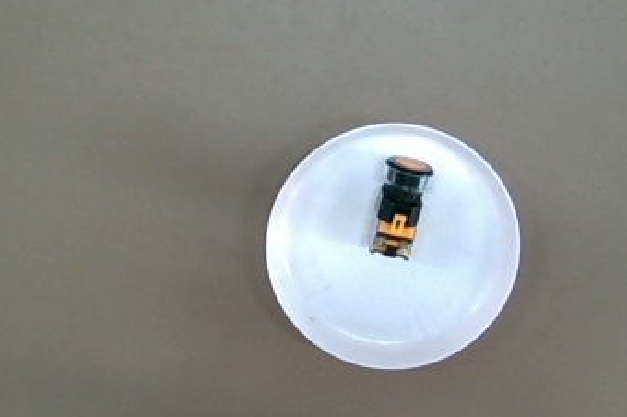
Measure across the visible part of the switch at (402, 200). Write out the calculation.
Real size ≈ 7.0 cm
Endpoints: (390, 257), (411, 160)
Size in the image = √((411 - 390)² + (257 - 160)²) = 99 px
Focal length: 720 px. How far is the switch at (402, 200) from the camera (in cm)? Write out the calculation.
Depth = focal length × real size / size in the image = 720 × 7.0 / 99 = 50.9 cm
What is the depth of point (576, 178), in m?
0.518
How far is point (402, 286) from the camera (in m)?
0.540
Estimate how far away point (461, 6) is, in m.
0.494
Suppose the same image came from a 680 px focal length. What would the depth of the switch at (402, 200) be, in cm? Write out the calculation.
Depth = focal length × real size / size in the image = 680 × 7.0 / 99 = 48.1 cm
